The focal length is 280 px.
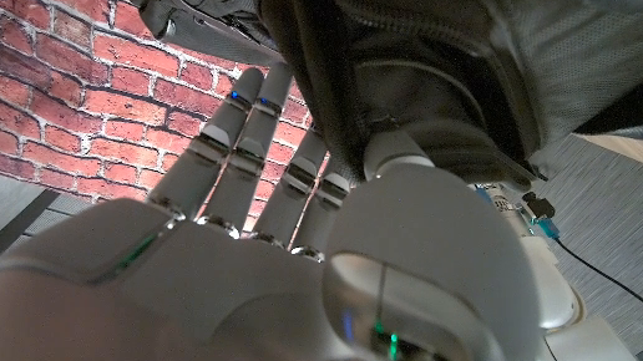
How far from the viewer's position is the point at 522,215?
0.46 metres

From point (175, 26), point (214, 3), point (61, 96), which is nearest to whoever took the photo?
point (214, 3)

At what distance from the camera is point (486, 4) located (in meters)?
0.08

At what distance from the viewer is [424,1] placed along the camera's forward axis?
0.249ft

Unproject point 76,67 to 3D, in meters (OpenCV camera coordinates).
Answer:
(-0.606, -0.258, 0.629)

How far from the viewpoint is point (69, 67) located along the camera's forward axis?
630 mm

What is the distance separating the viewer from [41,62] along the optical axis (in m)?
0.63

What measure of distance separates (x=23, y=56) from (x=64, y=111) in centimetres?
14.2

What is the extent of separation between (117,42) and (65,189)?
1.557 feet

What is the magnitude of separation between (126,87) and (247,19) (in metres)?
0.64

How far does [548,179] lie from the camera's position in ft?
6.08

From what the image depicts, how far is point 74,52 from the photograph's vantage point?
2.021 feet

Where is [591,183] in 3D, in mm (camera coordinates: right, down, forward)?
(1526, 13, 1711)

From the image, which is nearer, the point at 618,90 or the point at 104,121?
the point at 618,90

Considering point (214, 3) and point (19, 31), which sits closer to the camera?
point (214, 3)

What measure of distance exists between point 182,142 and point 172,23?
0.60 m

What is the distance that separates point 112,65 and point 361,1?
2.628ft

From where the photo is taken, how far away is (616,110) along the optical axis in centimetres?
17.1

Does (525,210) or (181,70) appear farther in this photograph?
(181,70)

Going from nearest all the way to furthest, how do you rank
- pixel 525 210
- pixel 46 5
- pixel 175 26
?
1. pixel 175 26
2. pixel 525 210
3. pixel 46 5

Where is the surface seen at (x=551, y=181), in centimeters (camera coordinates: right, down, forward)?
(141.8, 0.0, 184.5)

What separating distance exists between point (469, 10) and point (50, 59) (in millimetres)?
925

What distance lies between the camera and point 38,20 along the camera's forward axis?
1.947 feet
